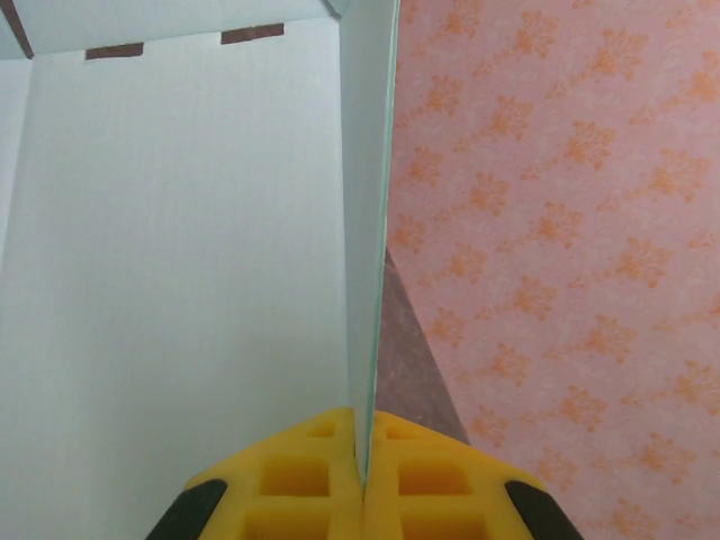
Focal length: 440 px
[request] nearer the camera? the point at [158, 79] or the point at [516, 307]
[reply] the point at [158, 79]
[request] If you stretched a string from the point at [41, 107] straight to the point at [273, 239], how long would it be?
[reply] approximately 3.4 inches
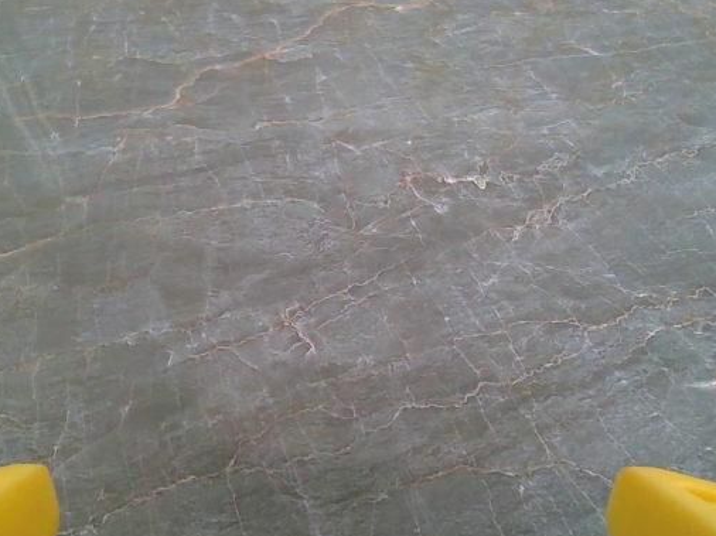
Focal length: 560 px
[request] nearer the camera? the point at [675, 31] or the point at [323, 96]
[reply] the point at [323, 96]
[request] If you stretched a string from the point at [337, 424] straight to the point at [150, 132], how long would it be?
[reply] approximately 7.0 inches
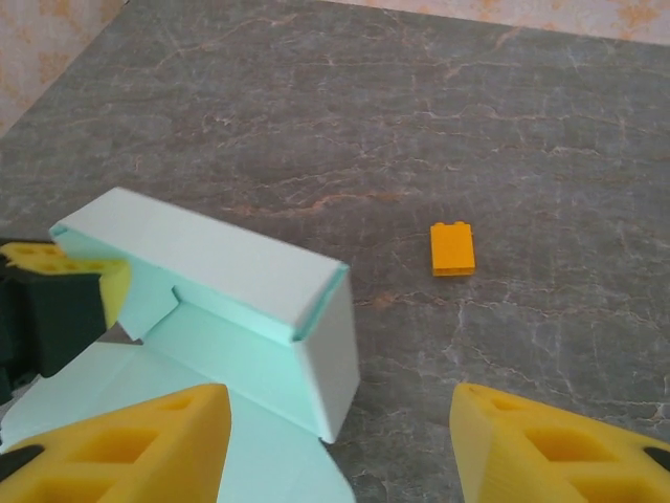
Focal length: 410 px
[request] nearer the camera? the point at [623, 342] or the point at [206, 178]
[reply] the point at [623, 342]
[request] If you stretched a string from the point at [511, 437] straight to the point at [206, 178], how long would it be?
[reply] approximately 16.1 inches
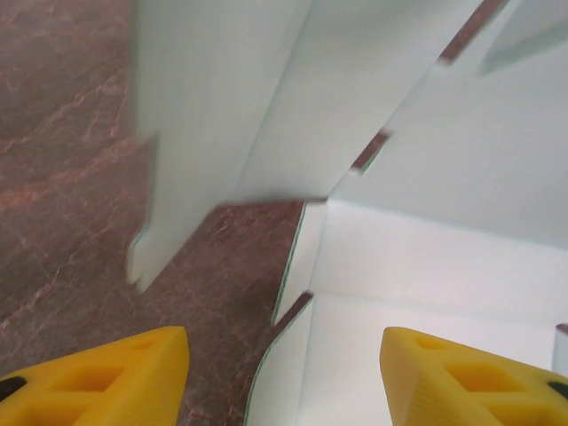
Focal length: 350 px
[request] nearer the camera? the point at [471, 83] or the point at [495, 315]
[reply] the point at [471, 83]
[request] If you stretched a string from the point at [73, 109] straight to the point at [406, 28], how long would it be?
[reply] approximately 7.5 inches
